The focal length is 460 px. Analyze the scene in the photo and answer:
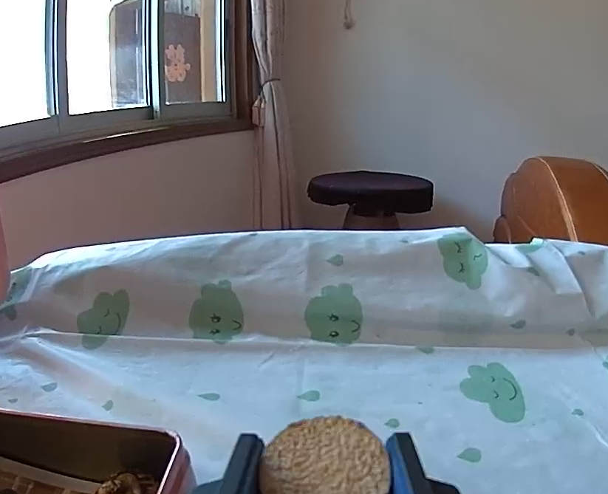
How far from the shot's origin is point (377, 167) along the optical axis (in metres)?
2.496

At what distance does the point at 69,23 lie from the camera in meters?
1.269

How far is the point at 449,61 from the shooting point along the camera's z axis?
221.9cm

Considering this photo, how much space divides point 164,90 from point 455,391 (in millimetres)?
1806

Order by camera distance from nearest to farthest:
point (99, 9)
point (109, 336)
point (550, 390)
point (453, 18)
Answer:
1. point (550, 390)
2. point (109, 336)
3. point (99, 9)
4. point (453, 18)

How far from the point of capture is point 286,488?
9.6cm

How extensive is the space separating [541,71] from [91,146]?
2.150m

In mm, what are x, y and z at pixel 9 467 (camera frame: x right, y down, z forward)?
(-168, 113, 191)

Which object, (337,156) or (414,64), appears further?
(337,156)

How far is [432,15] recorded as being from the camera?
217.6 centimetres

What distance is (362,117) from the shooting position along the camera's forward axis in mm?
2449

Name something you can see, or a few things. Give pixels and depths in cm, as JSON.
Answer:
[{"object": "tan round fruit", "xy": [324, 478], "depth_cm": 9.7}, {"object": "tin", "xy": [171, 440], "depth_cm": 17.4}]

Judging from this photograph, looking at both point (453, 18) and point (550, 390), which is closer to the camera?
point (550, 390)

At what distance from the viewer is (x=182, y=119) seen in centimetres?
186.5

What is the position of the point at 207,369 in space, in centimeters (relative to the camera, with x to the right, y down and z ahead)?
(-6.8, 8.3, 29.8)

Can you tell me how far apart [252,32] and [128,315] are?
6.992 ft

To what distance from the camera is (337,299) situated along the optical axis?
34.8cm

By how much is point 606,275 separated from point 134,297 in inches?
16.71
